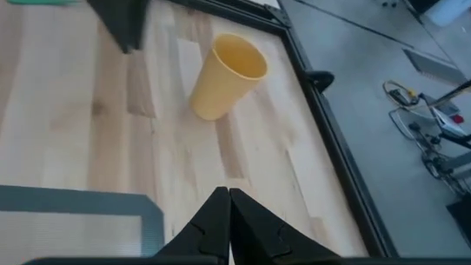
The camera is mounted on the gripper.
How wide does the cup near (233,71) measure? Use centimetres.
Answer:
6.8
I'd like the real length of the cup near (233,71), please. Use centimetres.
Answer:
12.0
